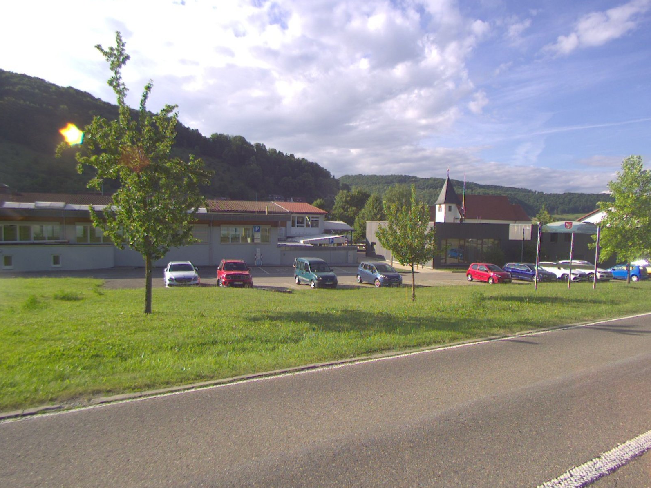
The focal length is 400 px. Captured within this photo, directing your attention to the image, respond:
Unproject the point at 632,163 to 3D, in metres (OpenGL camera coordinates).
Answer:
(19.59, 4.92, -26.66)

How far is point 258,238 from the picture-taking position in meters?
39.0

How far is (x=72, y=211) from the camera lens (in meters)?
32.0

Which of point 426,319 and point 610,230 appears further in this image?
point 610,230

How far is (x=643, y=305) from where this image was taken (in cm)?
1143

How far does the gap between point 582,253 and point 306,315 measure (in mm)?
56661

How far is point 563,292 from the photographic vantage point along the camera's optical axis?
16.9 m

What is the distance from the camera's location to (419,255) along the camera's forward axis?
54.5ft

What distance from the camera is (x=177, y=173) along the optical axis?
11.4 meters

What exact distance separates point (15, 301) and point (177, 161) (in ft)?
24.8

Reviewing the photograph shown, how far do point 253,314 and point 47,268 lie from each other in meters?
27.8

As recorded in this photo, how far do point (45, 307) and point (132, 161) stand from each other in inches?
197

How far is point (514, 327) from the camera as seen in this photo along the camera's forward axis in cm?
798

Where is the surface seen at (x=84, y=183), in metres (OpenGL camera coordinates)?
(-5.70, 1.37, -9.29)

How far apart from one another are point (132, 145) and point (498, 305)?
1147cm

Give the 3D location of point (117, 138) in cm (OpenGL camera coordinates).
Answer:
(-541, 262, -1023)

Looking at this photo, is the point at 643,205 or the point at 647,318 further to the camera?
the point at 643,205

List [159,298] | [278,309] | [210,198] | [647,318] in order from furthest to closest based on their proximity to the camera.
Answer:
[210,198]
[159,298]
[278,309]
[647,318]

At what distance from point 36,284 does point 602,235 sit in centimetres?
3344

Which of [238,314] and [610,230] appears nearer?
[238,314]

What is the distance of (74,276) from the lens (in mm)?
24335

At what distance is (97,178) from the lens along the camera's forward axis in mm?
9206

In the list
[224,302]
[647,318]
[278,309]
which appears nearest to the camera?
[647,318]
